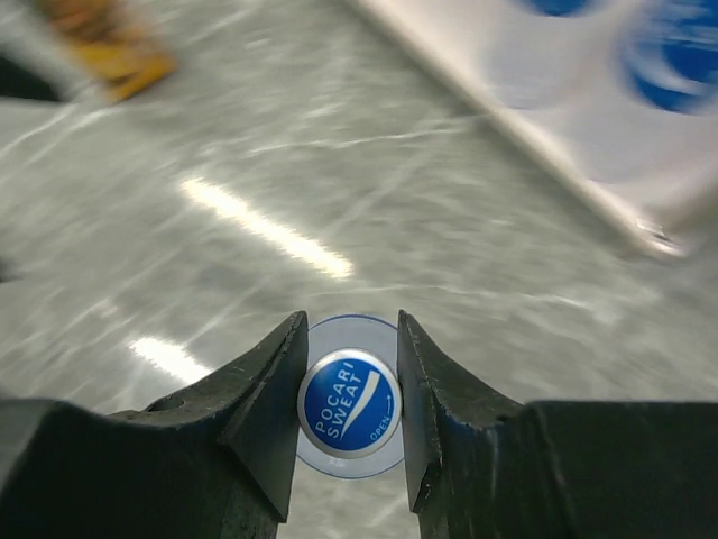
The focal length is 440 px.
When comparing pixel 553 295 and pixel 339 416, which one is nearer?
pixel 339 416

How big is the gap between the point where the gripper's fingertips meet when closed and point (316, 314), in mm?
246

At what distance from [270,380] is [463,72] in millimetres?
340

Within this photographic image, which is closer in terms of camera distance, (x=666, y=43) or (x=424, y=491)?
(x=424, y=491)

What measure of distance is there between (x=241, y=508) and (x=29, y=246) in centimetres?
47.0

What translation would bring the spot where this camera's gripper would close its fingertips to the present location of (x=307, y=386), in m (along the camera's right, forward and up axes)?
(-0.011, -0.027, -0.015)

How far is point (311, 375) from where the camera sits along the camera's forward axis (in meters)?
0.124

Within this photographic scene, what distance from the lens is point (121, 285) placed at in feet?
1.344

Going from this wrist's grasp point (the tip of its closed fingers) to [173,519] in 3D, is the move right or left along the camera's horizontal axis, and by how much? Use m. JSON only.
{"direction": "left", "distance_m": 0.020}

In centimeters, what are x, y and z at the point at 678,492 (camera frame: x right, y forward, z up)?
(2.1, 2.9, -1.5)

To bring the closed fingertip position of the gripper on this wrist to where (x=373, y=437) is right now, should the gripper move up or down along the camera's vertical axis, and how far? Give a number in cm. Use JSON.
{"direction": "down", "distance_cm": 2.7}

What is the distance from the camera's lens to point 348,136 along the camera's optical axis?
427 mm

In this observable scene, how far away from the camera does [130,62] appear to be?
1.362 ft

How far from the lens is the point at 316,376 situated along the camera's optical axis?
12.3 centimetres

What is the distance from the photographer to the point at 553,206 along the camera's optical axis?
398 mm

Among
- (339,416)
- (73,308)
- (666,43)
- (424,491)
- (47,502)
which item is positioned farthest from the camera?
(73,308)

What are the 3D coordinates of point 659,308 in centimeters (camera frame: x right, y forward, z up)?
(24.9, 37.3, -3.5)

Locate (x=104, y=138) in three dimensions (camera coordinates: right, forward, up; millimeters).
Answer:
(-267, 445, 131)

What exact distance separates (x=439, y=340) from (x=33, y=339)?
0.372 metres

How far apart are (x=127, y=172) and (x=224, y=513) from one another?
44.3 centimetres

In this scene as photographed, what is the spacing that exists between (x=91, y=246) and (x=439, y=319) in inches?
13.21

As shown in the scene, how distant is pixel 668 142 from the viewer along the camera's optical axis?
336 mm

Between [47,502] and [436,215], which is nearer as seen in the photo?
[47,502]

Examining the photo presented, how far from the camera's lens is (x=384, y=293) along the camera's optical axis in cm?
39.1

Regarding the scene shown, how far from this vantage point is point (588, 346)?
0.370 meters

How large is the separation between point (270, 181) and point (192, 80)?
0.145m

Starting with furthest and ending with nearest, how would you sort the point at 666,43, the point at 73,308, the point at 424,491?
1. the point at 73,308
2. the point at 666,43
3. the point at 424,491
